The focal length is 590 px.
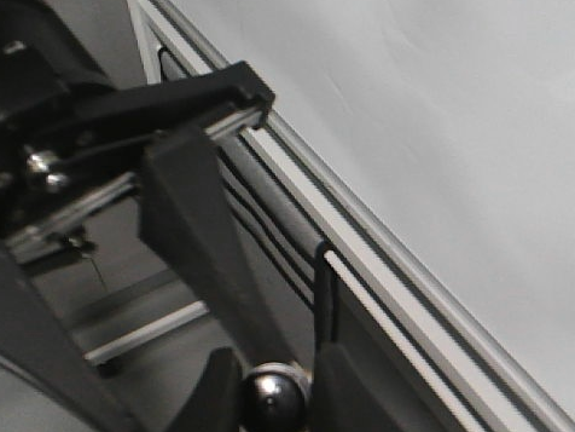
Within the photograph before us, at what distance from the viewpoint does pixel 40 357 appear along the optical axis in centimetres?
14.3

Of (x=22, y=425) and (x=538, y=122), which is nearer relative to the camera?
(x=538, y=122)

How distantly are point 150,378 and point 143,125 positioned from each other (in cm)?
119.5

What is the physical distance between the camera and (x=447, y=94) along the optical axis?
301 mm

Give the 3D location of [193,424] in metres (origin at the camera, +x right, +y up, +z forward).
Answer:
(-0.013, -0.029, 0.083)

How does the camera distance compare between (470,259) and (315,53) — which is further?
(315,53)

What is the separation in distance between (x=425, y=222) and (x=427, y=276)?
4.7 centimetres

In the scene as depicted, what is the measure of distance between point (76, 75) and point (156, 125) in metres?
0.03

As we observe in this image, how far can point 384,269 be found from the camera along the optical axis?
45.4 centimetres

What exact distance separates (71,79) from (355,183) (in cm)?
28.6

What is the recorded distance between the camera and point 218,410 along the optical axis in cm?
8.7

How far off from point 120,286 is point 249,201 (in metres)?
0.77

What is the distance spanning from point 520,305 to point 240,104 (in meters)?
0.20

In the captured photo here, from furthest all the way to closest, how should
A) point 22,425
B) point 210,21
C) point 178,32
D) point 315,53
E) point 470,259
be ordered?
point 22,425 > point 178,32 > point 210,21 > point 315,53 > point 470,259

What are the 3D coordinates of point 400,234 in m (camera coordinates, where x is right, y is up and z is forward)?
(0.076, -0.012, 0.400)

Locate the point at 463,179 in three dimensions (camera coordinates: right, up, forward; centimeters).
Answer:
(9.4, 1.9, 31.8)

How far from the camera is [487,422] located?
1.295 feet

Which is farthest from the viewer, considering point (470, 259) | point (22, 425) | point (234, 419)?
point (22, 425)

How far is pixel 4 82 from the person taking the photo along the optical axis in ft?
0.50

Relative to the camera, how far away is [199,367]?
1.30 meters

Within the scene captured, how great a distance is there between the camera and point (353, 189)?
437 millimetres

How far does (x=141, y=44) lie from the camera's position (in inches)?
32.61

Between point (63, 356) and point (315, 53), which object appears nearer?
point (63, 356)
